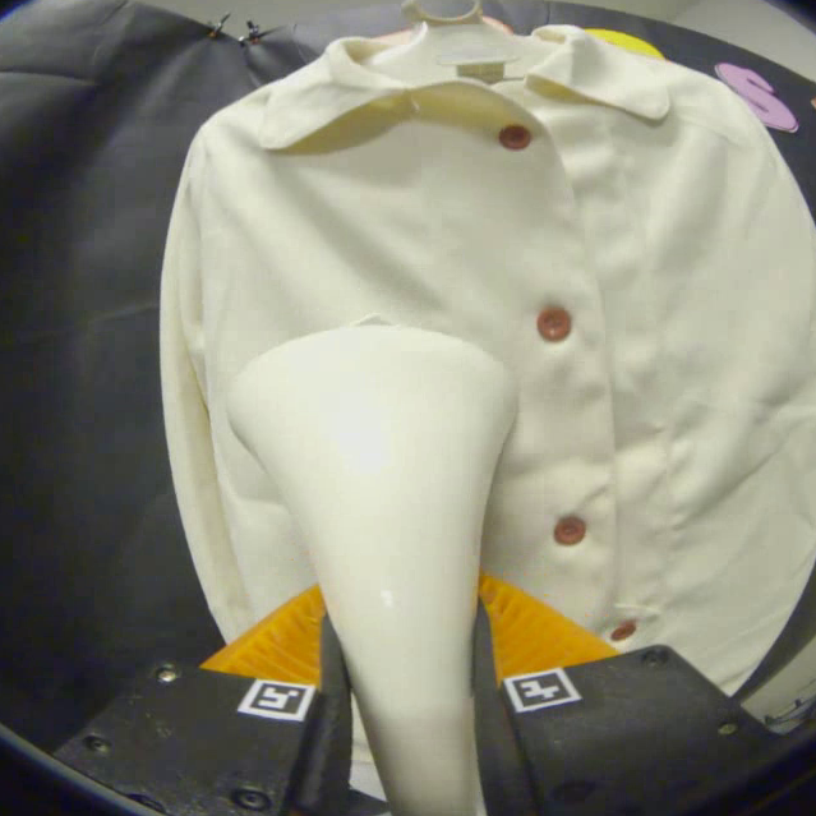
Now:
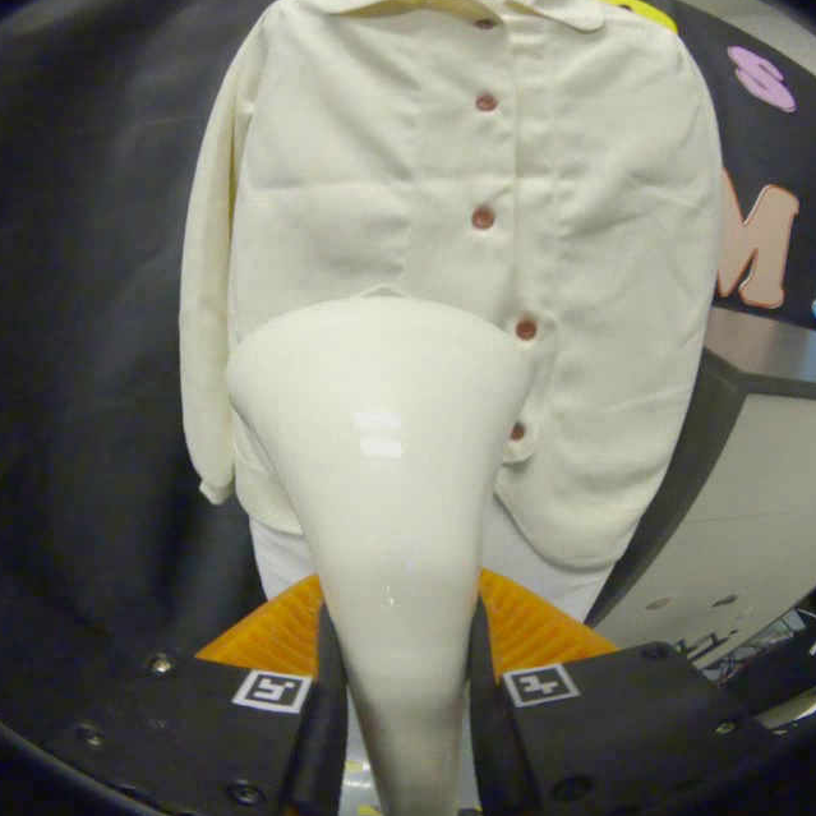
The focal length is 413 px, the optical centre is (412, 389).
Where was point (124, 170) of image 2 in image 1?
[134, 393]
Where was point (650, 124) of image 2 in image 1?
[757, 357]
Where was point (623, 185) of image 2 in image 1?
[726, 467]
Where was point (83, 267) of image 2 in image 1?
[122, 501]
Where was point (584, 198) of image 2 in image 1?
[683, 501]
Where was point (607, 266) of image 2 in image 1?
[699, 562]
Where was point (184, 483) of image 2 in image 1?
hidden
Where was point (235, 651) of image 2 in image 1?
on the gripper
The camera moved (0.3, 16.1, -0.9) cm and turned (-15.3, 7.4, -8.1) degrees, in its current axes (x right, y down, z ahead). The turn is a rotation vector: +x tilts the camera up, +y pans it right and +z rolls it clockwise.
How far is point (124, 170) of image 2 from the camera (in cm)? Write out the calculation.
Same point in image 1: (134, 393)
Lens distortion: too large to triangulate
Depth by eye ≈ 31.6 cm
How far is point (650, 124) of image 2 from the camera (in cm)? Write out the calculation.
Same point in image 1: (757, 357)
Lens distortion: too large to triangulate
Depth by eye ≈ 17.6 cm
